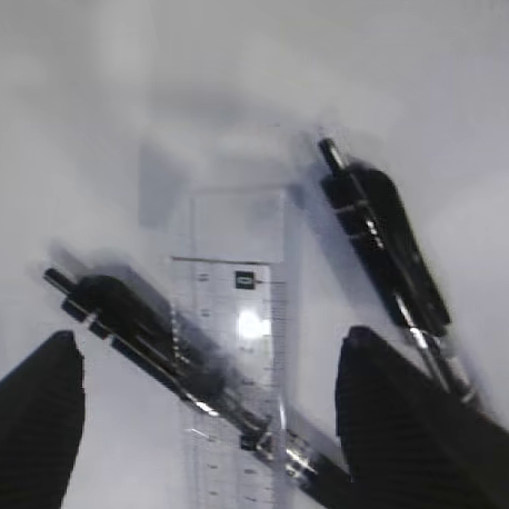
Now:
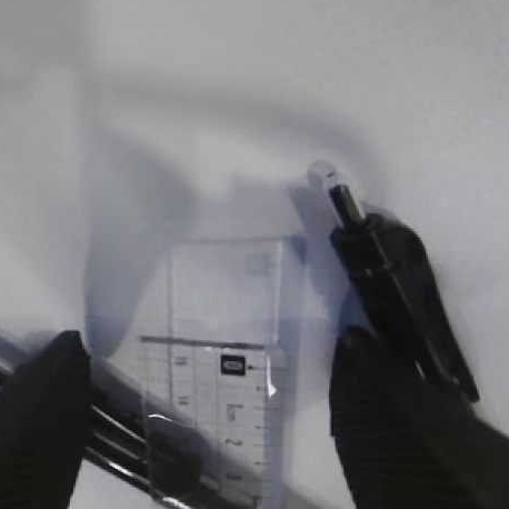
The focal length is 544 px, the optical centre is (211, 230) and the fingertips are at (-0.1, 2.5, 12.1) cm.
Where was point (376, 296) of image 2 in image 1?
[357, 227]
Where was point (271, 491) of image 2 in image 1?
[280, 398]
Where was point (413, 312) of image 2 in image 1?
[389, 243]
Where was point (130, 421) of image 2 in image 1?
[162, 330]
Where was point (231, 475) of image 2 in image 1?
[245, 380]
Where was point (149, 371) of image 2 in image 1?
[177, 286]
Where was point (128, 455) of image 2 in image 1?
[160, 356]
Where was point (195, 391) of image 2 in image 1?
[214, 304]
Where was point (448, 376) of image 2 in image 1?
[423, 302]
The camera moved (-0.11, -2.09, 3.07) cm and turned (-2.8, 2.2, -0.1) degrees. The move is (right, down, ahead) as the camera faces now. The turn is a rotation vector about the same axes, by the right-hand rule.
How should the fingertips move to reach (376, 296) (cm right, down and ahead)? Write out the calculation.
Match in image 1: (357, 227)
Lens distortion: small
With the camera's turn undone = (357, 227) rotated by (2.8, -2.2, 0.1) degrees = (335, 201)
Disparity in y = 201 − 296 = -95 px
Pixels from centre = 201 − 230 = -29 px
Depth = (focal length × move down − pixels from centre × move ahead) / disparity = (544 × (-2.09) − (-29) × 3.07) / (-95) = (-1136.96 − (-89.03)) / (-95) = -1047.93 / (-95) = 11.0 cm
Right of the camera = (x − centre x) × depth / focal length = (376 − 211) × 11.0 / 544 = 3.3 cm
Down from the camera = (y − centre y) × depth / focal length = (296 − 230) × 11.0 / 544 = 1.3 cm
Offset = (right, down, depth) − fingertips = (3.3, 1.3, 11.0) − (-0.1, 2.5, 12.1) = (3.4, -1.2, -1.1) cm
Would closing now pinch that exact spot? maybe
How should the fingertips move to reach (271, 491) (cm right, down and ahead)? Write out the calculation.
Match in image 1: (280, 398)
Lens distortion: small
With the camera's turn undone = (280, 398) rotated by (2.8, -2.2, 0.1) degrees = (258, 369)
Disparity in y = 369 − 491 = -122 px
Pixels from centre = 369 − 230 = 139 px
Depth = (focal length × move down − pixels from centre × move ahead) / disparity = (544 × (-2.09) − 139 × 3.07) / (-122) = (-1136.96 − 426.73) / (-122) = -1563.69 / (-122) = 12.8 cm
Right of the camera = (x − centre x) × depth / focal length = (271 − 211) × 12.8 / 544 = 1.4 cm
Down from the camera = (y − centre y) × depth / focal length = (491 − 230) × 12.8 / 544 = 6.1 cm
Offset = (right, down, depth) − fingertips = (1.4, 6.1, 12.8) − (-0.1, 2.5, 12.1) = (1.5, 3.6, 0.7) cm
Would closing now pinch that exact spot? no
